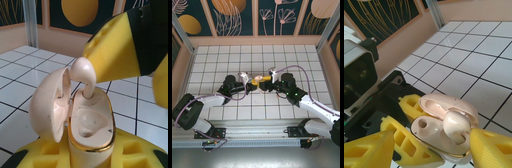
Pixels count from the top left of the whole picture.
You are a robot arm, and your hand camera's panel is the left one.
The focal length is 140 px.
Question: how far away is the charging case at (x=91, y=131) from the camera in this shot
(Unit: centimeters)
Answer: 6.6 centimeters.

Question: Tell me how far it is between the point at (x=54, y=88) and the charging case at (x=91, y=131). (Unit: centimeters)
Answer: 2.7 centimeters.

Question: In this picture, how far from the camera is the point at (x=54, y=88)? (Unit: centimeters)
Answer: 6.3 centimeters.

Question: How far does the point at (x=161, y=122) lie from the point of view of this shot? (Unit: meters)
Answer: 0.371 meters.

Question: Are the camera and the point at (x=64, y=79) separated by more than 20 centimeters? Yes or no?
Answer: No.

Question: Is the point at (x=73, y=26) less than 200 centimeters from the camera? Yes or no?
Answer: Yes.

